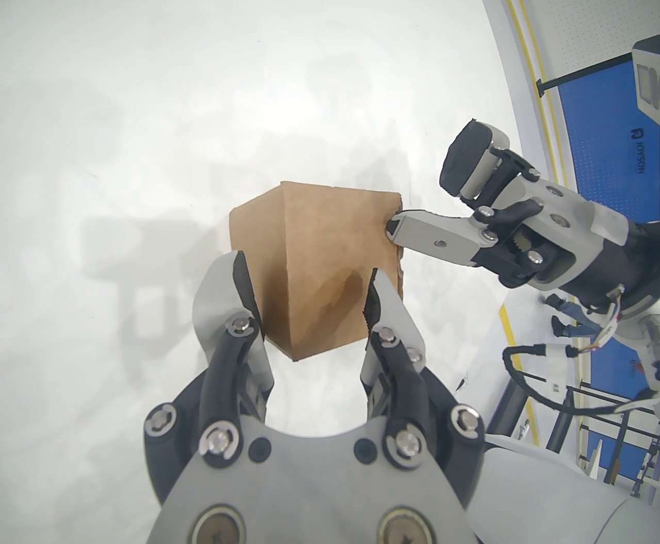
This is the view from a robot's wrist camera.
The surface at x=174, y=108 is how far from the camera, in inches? 5.7 in
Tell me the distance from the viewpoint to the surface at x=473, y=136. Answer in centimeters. 19.4 cm
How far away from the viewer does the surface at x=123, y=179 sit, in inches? 5.2 in
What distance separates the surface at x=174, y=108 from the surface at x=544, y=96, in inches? 124.4 in
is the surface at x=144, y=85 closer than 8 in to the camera yes
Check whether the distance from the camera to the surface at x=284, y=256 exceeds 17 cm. no
